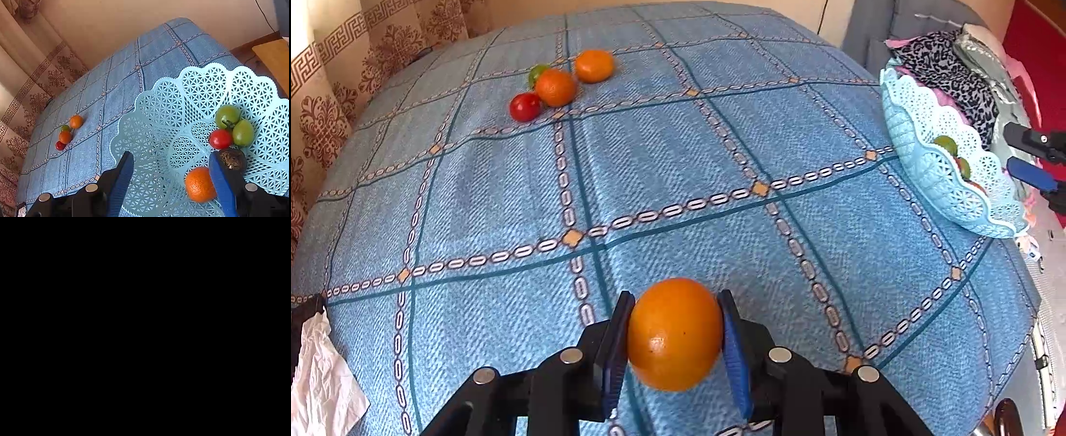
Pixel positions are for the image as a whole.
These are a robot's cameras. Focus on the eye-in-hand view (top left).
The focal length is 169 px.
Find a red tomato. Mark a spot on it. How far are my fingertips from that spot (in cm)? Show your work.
Where the fingertips would meet: at (171, 159), depth ≈ 12.9 cm
Red tomato: at (220, 138), depth ≈ 18.9 cm
Forward = object depth - fingertip depth = 18.9 - 12.9 = 6.0 cm
Right of the fingertips ≈ 5.8 cm
Down from the fingertips ≈ -0.7 cm
Straight-line distance = √(forward² + right² + down²) = √(6.0² + 5.8² + (-0.7)²) = 8.4 cm
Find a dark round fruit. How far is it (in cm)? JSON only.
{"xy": [232, 159], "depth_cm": 16.6}
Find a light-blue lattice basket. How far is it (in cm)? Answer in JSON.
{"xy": [160, 122], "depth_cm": 25.0}
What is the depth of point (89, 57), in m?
1.219
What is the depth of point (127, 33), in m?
1.145
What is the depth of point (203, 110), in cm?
24.8
